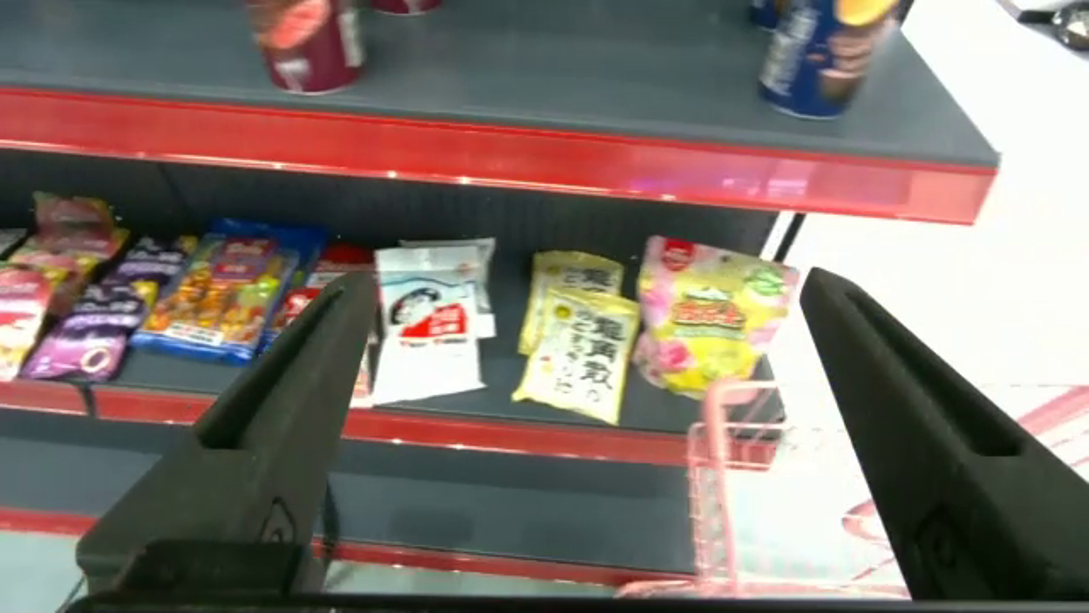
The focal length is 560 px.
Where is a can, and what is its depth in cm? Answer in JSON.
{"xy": [308, 33], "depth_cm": 35.7}
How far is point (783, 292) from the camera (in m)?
0.629
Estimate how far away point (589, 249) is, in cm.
87.1
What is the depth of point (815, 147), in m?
0.383
